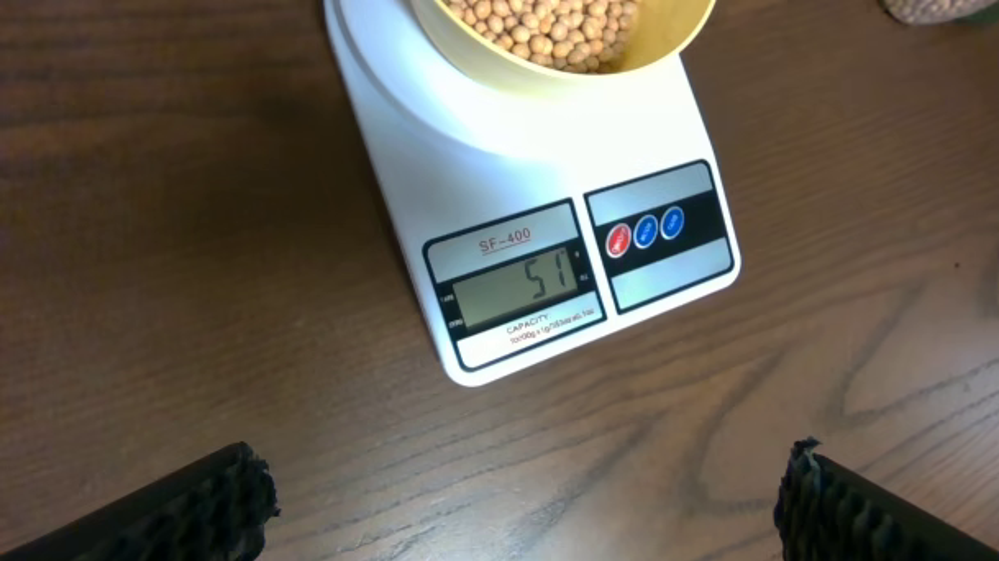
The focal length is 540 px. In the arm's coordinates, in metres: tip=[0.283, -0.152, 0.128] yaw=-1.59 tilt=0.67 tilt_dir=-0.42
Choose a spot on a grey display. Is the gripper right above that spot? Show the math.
Grey display: at (530, 281)
Going straight down, the gripper lands at: (432, 421)
Offset right in the picture ≈ 0.036 m
Offset up in the picture ≈ 0.058 m
Picture right, in the arm's axes = (cos(yaw), sin(yaw)) = (cos(-1.59), sin(-1.59)) = (-0.019, -1.000)
Picture up, in the arm's axes = (-sin(yaw), cos(yaw)) = (1.000, -0.019)
Move = offset right * picture right + offset up * picture up = 0.036 * (-0.019, -1.000) + 0.058 * (1.000, -0.019) = (0.057, -0.037) m
New position = tip + move = (0.283, -0.152) + (0.057, -0.037) = (0.340, -0.189) m
Distance to move = sqrt(0.057^2 + (-0.037)^2) = 0.068 m
Lined up (within 0.02 m)? 0.068 >= 0.02, so no
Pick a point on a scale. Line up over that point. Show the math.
Scale: at (555, 196)
Going straight down, the gripper lands at: (432, 421)
Offset right in the picture ≈ 0.045 m
Offset up in the picture ≈ 0.094 m
Picture right, in the arm's axes = (cos(yaw), sin(yaw)) = (cos(-1.59), sin(-1.59)) = (-0.019, -1.000)
Picture up, in the arm's axes = (-sin(yaw), cos(yaw)) = (1.000, -0.019)
Move = offset right * picture right + offset up * picture up = 0.045 * (-0.019, -1.000) + 0.094 * (1.000, -0.019) = (0.093, -0.047) m
New position = tip + move = (0.283, -0.152) + (0.093, -0.047) = (0.376, -0.199) m
Distance to move = sqrt(0.093^2 + (-0.047)^2) = 0.104 m
Lined up before moving (within 0.02 m)? 0.104 >= 0.02, so no
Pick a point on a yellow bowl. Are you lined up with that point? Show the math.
Yellow bowl: at (461, 41)
Going straight down, the gripper lands at: (432, 421)
Offset right in the picture ≈ -0.004 m
Offset up in the picture ≈ 0.121 m
Picture right, in the arm's axes = (cos(yaw), sin(yaw)) = (cos(-1.59), sin(-1.59)) = (-0.019, -1.000)
Picture up, in the arm's axes = (-sin(yaw), cos(yaw)) = (1.000, -0.019)
Move = offset right * picture right + offset up * picture up = -0.004 * (-0.019, -1.000) + 0.121 * (1.000, -0.019) = (0.121, 0.002) m
New position = tip + move = (0.283, -0.152) + (0.121, 0.002) = (0.404, -0.150) m
Distance to move = sqrt(0.121^2 + 0.002^2) = 0.121 m
Lined up (within 0.02 m)? 0.121 >= 0.02, so no
